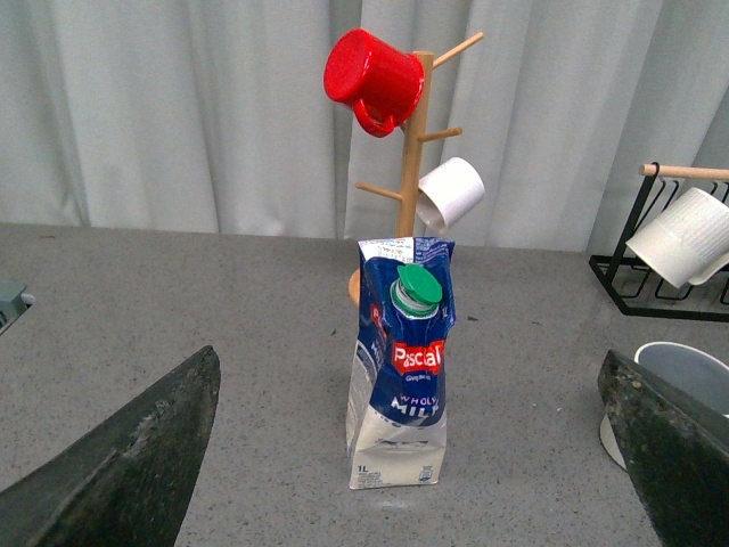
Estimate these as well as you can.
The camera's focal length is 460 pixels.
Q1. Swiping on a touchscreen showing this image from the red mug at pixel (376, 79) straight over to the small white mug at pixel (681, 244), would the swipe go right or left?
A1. Right

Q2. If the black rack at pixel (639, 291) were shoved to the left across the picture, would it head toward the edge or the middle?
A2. The middle

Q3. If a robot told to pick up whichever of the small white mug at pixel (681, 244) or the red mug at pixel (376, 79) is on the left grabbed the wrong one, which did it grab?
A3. The small white mug

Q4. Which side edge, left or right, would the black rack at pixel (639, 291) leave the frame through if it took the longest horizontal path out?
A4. Left

